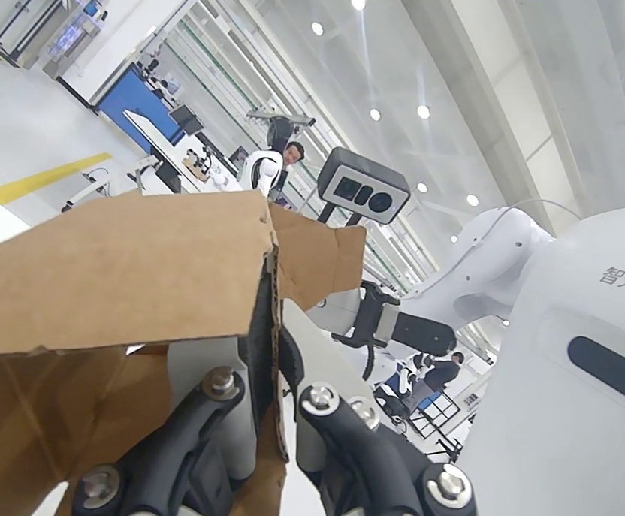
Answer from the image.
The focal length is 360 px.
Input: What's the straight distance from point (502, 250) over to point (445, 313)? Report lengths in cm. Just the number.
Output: 11.0
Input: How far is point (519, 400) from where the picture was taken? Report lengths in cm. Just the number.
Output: 31.4
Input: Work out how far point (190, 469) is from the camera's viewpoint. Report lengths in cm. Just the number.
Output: 6.8
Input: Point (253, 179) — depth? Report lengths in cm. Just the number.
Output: 279.8
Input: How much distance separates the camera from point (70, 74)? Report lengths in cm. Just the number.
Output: 497.8
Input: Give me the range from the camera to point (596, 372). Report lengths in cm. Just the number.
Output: 26.3
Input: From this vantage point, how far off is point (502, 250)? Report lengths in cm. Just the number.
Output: 45.2
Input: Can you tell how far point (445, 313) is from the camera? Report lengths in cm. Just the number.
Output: 50.8
